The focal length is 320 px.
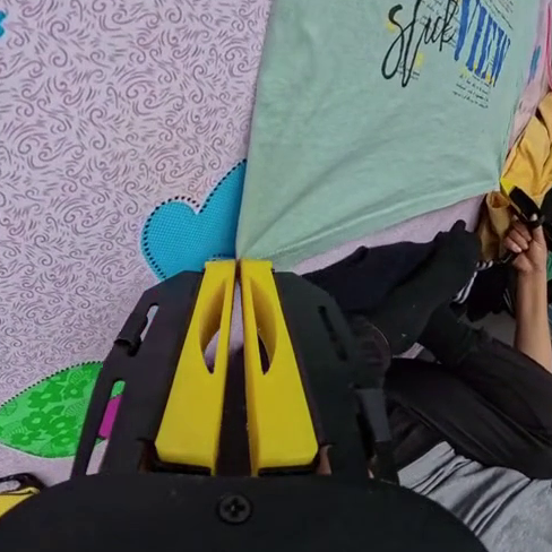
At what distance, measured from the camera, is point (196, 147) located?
0.498 ft

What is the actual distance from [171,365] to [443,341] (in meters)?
0.578

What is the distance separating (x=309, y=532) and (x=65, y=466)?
0.361 metres

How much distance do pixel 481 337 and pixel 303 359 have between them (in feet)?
1.885

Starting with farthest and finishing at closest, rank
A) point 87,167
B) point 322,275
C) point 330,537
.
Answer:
point 322,275 > point 87,167 > point 330,537

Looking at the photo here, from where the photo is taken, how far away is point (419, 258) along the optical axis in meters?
0.455

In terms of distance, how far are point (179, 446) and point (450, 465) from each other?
1.765 ft

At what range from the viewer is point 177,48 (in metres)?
0.114

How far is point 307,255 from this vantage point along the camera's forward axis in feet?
0.895

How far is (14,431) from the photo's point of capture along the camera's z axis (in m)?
0.187

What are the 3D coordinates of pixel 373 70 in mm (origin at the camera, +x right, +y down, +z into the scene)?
(73, -140, 192)

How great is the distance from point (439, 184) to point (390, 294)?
0.154 meters

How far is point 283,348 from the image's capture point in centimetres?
8.8

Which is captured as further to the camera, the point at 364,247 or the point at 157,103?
the point at 364,247

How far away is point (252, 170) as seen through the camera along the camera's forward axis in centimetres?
18.1

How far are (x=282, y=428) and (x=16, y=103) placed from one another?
0.145 meters

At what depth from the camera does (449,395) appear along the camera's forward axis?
0.495 meters

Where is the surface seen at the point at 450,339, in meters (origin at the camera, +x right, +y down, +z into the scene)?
(0.319, 0.114, 0.534)

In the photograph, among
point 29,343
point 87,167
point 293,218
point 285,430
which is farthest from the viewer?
point 293,218

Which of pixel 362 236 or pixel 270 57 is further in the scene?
pixel 362 236

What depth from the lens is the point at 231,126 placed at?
15.6 centimetres

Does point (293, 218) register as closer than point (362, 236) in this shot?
Yes

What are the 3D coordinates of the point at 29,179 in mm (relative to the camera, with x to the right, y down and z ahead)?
(-105, -42, 107)
